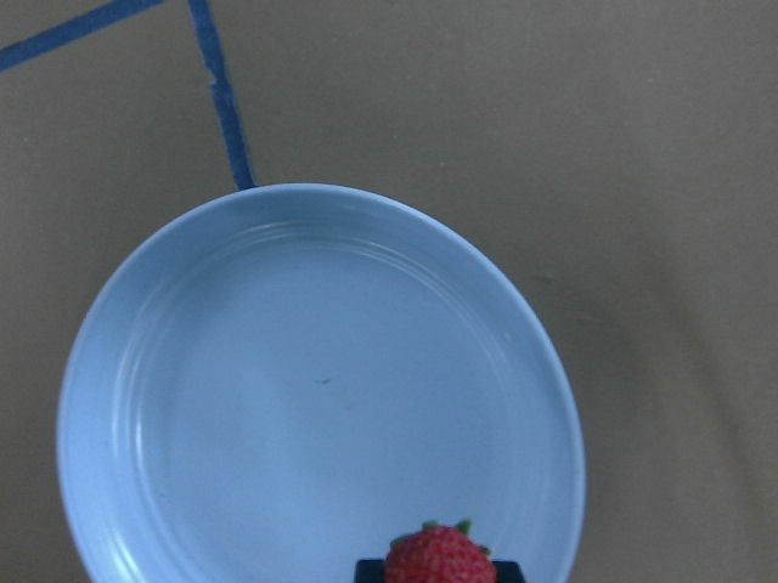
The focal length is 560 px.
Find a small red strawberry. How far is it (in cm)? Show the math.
Pixel: (438, 556)
Edge pixels: (389, 552), (489, 552)
Span in the image = 489 − 389 = 100 px
Physical span ≈ 2.6 cm
Distance = focal length × physical span ÷ span in the image = 560 × 2.6 ÷ 100 = 14.6 cm
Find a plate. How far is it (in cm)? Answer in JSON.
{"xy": [304, 402], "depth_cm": 22.8}
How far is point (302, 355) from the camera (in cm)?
22.8
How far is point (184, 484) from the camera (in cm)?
23.8
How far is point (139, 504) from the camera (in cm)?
23.7
